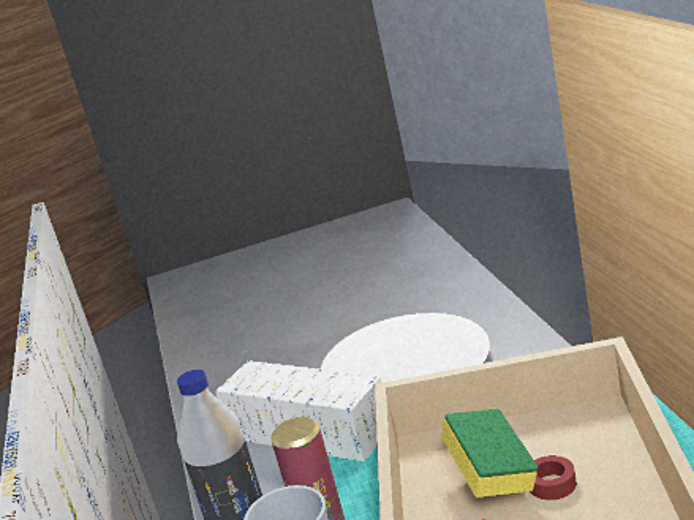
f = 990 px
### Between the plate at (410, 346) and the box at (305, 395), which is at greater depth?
the plate

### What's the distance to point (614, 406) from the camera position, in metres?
~1.18 m

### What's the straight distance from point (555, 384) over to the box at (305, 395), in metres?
~0.30 m

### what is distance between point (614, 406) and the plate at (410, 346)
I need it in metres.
~0.33 m

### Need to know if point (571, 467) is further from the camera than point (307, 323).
no

